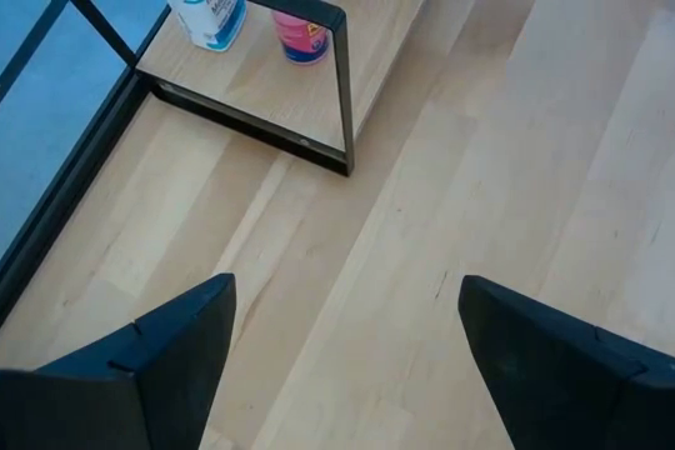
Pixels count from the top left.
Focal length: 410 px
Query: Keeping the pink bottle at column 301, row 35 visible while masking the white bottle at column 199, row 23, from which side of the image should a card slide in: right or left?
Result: Left
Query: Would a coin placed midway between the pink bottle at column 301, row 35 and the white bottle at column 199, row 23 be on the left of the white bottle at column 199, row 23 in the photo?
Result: No
